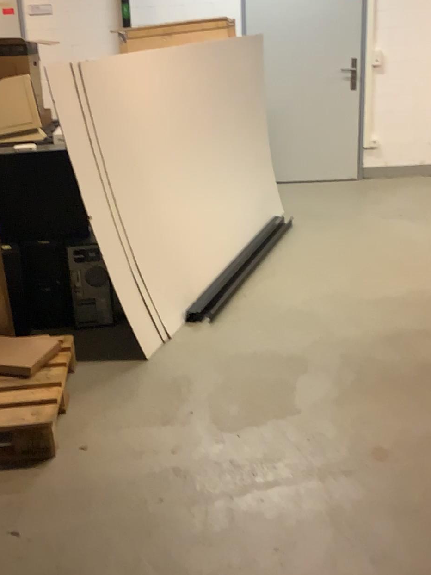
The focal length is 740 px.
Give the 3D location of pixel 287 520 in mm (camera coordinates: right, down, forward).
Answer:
(224, 718, 2317)

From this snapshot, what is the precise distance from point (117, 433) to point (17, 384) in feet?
1.47

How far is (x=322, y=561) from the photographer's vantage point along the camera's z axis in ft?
7.03

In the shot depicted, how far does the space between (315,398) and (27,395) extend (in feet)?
3.74

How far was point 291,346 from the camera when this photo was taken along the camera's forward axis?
350 cm

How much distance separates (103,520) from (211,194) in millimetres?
2623

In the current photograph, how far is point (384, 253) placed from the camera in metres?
4.74

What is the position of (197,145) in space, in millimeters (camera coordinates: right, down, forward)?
(-110, -875, 4498)

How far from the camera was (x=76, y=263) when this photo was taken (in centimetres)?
379

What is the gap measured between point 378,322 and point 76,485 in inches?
71.7

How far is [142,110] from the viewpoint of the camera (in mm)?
3881

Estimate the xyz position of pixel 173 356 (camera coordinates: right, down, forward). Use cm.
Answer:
(-20, 32, 346)

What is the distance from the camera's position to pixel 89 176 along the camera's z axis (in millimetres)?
3321

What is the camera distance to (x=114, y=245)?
346 centimetres

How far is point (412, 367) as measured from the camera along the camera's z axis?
10.6ft

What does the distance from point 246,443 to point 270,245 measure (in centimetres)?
240

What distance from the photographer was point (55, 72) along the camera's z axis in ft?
10.9
